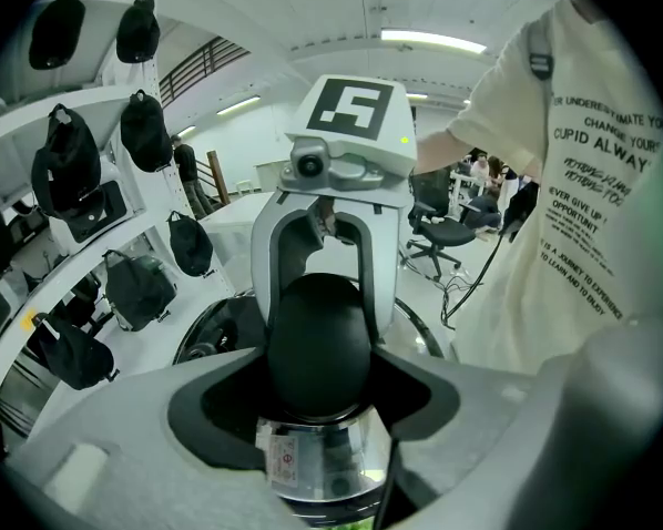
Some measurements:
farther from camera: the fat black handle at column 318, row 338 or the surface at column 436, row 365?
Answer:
the fat black handle at column 318, row 338
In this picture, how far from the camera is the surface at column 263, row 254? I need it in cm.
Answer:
about 12 centimeters
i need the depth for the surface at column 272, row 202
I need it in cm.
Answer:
about 13 centimeters
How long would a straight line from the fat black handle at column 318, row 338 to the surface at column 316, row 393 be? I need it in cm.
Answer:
about 3 centimeters
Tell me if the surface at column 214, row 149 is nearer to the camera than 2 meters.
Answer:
no
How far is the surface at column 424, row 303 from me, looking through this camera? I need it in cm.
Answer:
about 130 centimeters
